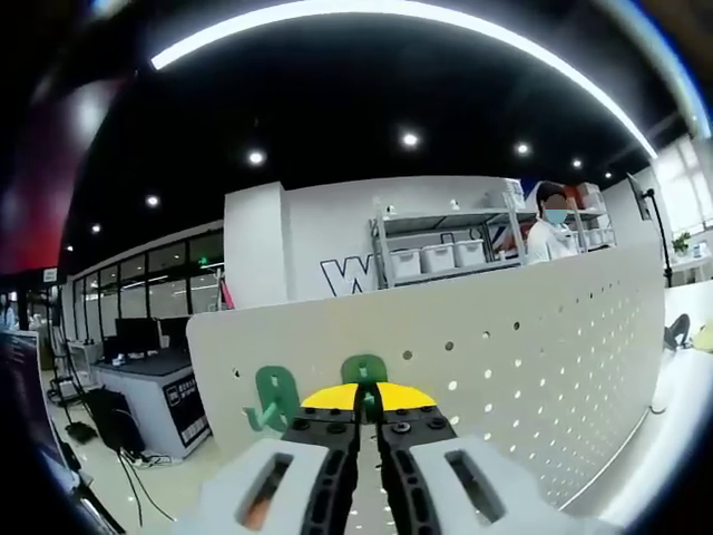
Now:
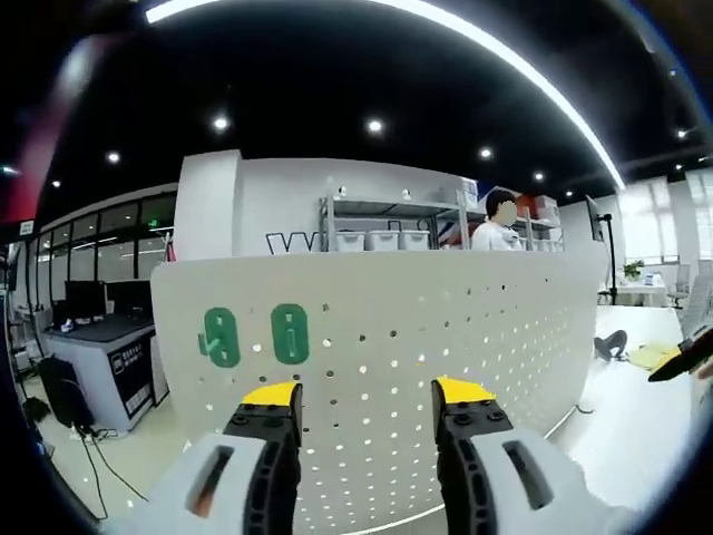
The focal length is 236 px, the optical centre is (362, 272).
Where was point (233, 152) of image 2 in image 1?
[274, 184]
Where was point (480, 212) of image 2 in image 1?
[530, 211]
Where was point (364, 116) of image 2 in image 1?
[396, 131]
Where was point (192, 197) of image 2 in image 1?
[238, 233]
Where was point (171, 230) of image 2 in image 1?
[221, 266]
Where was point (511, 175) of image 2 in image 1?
[551, 166]
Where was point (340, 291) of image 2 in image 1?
[424, 333]
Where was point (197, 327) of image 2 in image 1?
[248, 391]
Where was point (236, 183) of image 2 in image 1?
[282, 214]
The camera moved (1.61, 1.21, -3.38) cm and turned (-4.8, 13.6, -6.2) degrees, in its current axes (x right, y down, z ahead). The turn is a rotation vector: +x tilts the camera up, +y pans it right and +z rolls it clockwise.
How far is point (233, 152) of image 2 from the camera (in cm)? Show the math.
Match in image 1: (274, 184)
Lens distortion: too large to triangulate
Depth ≈ 205.9 cm
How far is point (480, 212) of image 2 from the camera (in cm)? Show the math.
Match in image 1: (530, 211)
Lens distortion: too large to triangulate
Depth ≈ 263.3 cm
